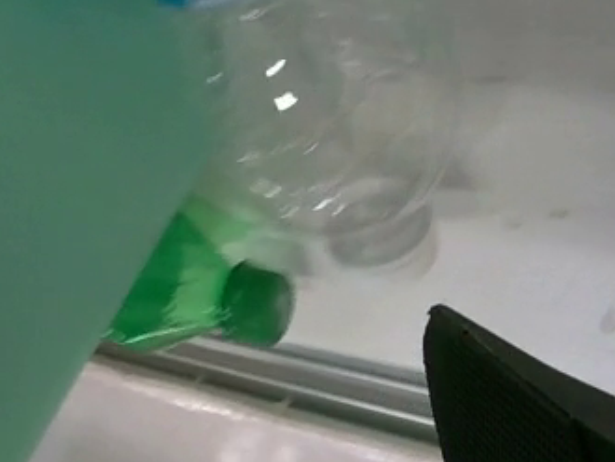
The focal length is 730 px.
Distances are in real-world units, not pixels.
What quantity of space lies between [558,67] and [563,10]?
17mm

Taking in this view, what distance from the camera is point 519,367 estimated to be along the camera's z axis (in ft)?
0.364

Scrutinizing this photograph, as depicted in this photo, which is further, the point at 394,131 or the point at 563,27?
the point at 394,131

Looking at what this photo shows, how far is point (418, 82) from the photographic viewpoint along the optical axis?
8.59 inches

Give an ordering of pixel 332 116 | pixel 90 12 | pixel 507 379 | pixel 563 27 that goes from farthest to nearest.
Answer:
pixel 332 116, pixel 563 27, pixel 90 12, pixel 507 379

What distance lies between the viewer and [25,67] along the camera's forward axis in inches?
5.81

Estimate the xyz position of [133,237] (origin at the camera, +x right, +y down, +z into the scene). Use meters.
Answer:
(-0.049, 0.002, 0.200)

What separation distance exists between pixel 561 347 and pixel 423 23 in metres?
0.143

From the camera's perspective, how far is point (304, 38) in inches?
8.69

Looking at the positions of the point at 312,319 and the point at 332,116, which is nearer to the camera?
the point at 332,116

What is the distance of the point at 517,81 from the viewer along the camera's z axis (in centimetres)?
20.6

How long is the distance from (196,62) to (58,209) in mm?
73

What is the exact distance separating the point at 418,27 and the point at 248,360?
0.235 meters

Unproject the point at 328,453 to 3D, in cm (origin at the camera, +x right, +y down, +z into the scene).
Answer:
(1.2, 12.9, 42.6)

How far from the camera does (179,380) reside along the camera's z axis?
44.4 centimetres

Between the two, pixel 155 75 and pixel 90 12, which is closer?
pixel 90 12

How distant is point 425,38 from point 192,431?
35.6 centimetres

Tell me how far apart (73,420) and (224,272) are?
0.370m

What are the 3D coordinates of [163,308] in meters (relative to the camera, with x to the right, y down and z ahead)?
(-0.056, 0.030, 0.278)

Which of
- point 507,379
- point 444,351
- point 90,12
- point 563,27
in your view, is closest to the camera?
point 507,379

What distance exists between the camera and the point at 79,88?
165 millimetres

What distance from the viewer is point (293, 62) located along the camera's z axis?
0.750 ft

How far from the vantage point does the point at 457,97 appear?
0.713 feet
